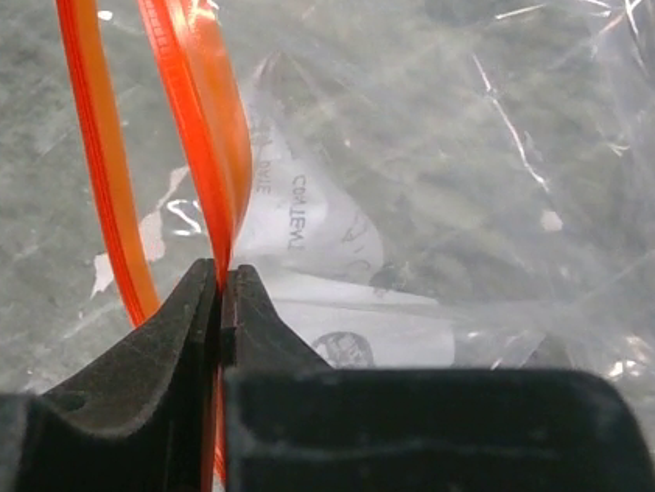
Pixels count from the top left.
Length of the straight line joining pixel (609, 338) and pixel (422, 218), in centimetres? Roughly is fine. Approximately 7 centimetres.
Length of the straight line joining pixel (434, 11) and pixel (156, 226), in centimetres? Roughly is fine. Approximately 13 centimetres.
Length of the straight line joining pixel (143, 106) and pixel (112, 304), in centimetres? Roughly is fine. Approximately 8 centimetres.
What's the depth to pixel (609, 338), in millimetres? Approximately 240 millimetres.
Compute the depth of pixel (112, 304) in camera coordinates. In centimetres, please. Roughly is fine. Approximately 25 centimetres.
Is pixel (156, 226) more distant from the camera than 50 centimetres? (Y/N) N.
